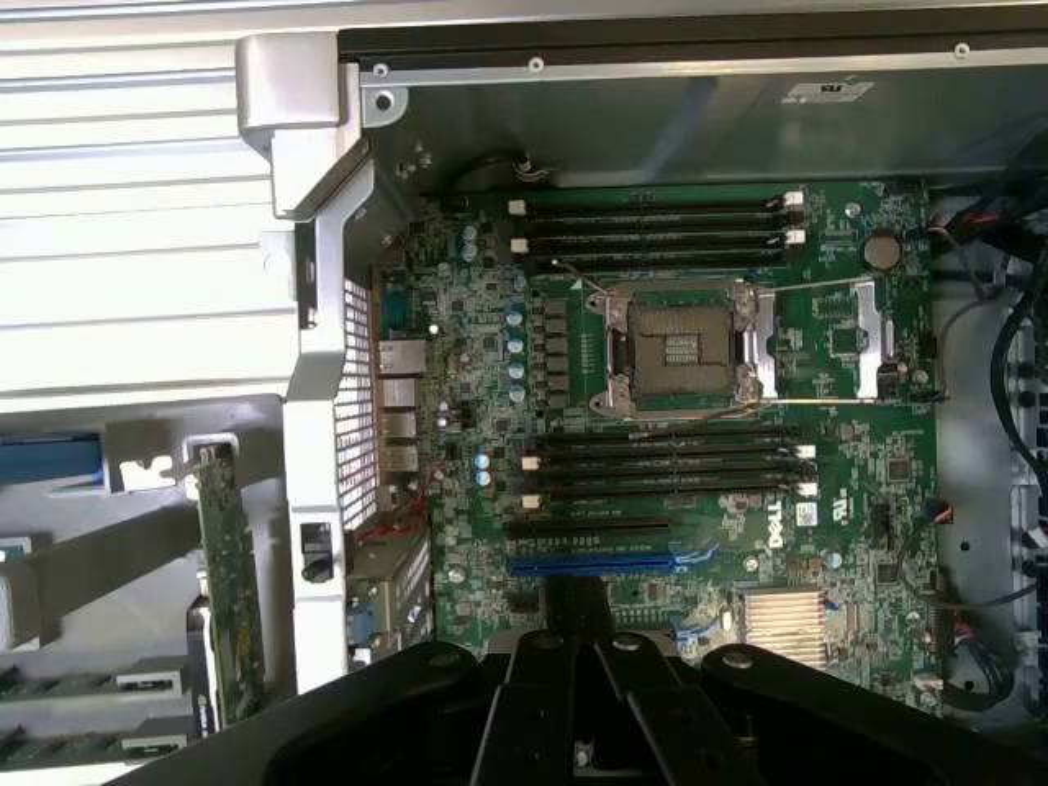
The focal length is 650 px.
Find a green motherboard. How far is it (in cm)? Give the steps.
Location: (675, 397)
Opposite edges: (417, 449), (933, 446)
Size in pixels = √((933 - 417)² + (449 - 446)²) = 516 px
True size ≈ 28.8 cm
Distance = focal length · true size / size in pixels = 650 · 28.8 / 516 = 36.3 cm
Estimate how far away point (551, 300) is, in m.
0.35
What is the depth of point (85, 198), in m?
0.38
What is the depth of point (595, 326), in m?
0.36
